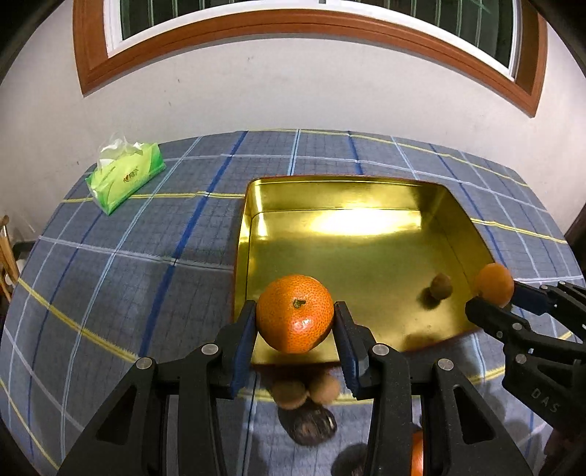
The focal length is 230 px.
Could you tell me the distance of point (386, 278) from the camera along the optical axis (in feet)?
0.670

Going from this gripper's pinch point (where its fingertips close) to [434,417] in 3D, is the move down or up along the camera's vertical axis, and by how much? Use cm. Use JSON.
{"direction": "down", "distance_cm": 1.9}

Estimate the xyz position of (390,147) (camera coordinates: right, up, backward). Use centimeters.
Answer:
(19.1, 20.0, -38.9)

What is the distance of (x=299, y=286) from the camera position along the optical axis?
10.8cm

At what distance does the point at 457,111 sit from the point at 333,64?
38.2 centimetres

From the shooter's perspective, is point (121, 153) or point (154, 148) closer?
point (121, 153)

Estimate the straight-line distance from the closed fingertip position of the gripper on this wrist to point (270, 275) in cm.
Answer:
8.0

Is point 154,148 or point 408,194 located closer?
point 408,194

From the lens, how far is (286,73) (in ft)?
1.367

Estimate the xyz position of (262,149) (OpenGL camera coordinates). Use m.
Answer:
(-0.056, 0.169, -0.361)

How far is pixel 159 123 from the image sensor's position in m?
0.486

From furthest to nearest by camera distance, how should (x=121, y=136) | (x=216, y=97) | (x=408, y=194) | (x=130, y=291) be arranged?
1. (x=121, y=136)
2. (x=216, y=97)
3. (x=408, y=194)
4. (x=130, y=291)

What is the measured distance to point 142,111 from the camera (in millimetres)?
446

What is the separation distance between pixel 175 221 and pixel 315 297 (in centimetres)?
22.1

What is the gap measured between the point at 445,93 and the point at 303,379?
70.4 cm

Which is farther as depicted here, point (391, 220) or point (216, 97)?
point (216, 97)

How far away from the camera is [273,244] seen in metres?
0.229

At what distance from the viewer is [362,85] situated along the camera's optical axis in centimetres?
42.9

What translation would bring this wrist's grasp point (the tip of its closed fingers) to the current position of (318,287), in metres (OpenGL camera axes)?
(0.012, 0.015, 0.020)

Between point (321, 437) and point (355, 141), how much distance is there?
0.443 m

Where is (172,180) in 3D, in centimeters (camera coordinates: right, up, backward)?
(-19.4, 10.7, -31.1)

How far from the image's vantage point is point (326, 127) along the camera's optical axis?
1.713 feet

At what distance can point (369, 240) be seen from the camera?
234 mm

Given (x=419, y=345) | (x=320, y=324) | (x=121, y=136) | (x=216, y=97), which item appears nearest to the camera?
(x=320, y=324)

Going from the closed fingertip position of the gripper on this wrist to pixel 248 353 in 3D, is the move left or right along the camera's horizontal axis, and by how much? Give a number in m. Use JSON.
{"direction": "left", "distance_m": 0.019}

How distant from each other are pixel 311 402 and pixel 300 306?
0.077 meters

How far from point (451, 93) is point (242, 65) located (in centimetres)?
55.5
